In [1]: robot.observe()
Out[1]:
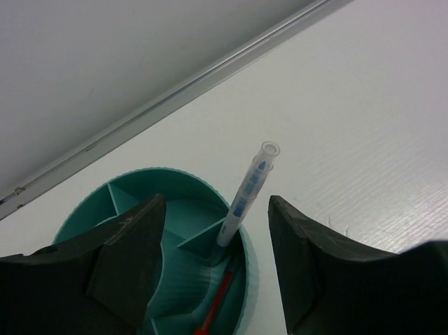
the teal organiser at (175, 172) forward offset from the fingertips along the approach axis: 4.4 centimetres
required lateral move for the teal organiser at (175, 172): left
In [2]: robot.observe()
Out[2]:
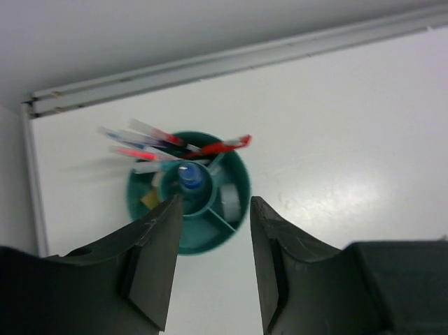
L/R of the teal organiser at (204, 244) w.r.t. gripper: left
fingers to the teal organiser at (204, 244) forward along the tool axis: 6.6 centimetres
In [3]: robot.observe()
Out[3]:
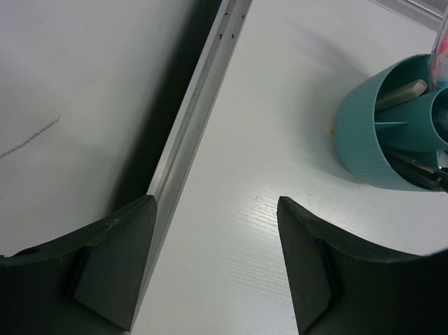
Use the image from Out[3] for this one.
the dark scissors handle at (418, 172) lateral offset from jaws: right 21.0 centimetres
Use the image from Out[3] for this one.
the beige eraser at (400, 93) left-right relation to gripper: right
